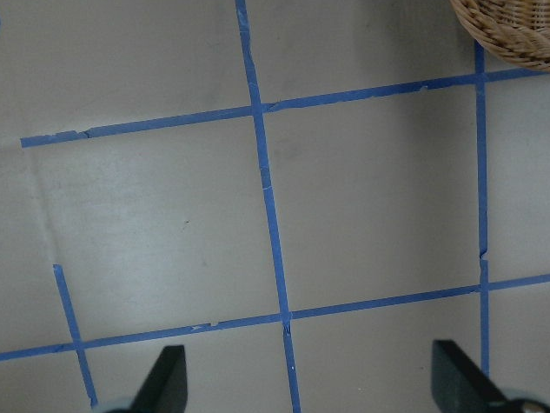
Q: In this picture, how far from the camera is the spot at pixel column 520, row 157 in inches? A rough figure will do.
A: In this image, the depth of the spot at pixel column 520, row 157 is roughly 17 inches.
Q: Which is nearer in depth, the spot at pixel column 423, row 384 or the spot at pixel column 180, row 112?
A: Out of the spot at pixel column 423, row 384 and the spot at pixel column 180, row 112, closest to the camera is the spot at pixel column 180, row 112.
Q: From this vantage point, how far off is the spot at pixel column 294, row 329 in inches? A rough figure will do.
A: The spot at pixel column 294, row 329 is at a depth of 19 inches.
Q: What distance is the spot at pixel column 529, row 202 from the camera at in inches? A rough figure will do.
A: In this image, the depth of the spot at pixel column 529, row 202 is roughly 18 inches.
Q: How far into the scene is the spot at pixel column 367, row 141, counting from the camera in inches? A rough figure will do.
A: The spot at pixel column 367, row 141 is at a depth of 17 inches.
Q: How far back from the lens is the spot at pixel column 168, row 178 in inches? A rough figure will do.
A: The depth of the spot at pixel column 168, row 178 is 17 inches.
